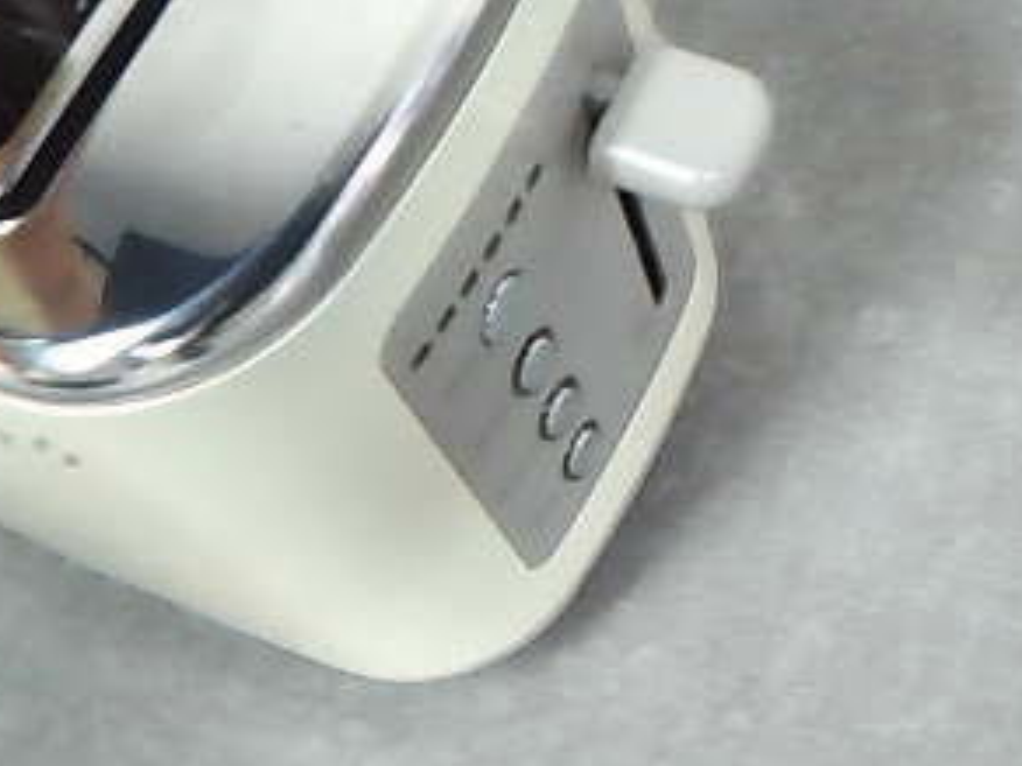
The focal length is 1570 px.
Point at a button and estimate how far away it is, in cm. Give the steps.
Location: (680, 131)
Edges: (655, 199), (712, 60)
Size in the image = sqrt((712 - 655)^2 + (199 - 60)^2) = 150 px
Actual size ≈ 2.7 cm
Distance = focal length * actual size / size in the image = 1570 * 2.7 / 150 = 28.3 cm
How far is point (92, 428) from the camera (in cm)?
24.5
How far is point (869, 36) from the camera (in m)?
0.440
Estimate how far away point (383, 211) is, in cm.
24.1
